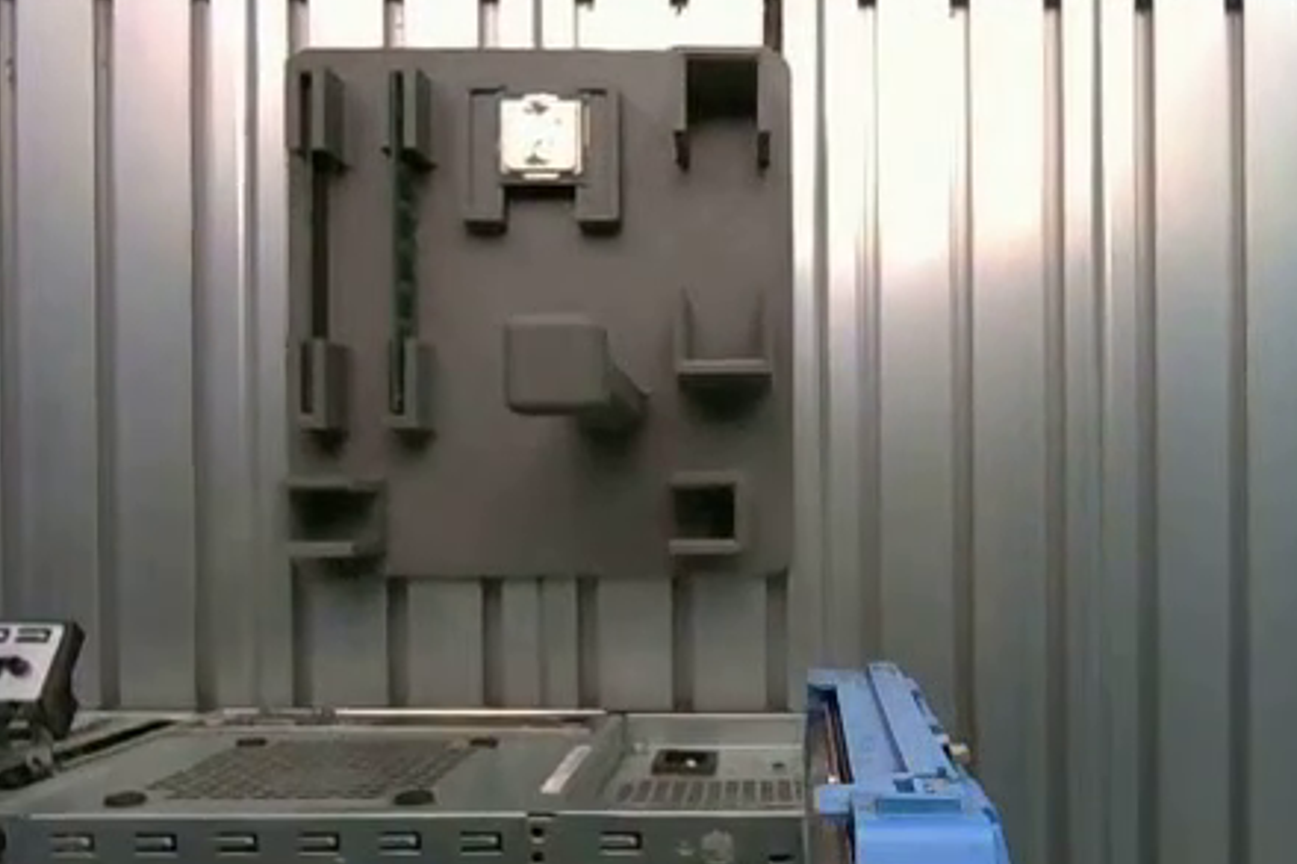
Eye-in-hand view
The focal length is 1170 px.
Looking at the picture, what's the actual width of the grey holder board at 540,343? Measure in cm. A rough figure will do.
20 cm
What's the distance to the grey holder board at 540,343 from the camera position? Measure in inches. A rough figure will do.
I'd say 14 in.
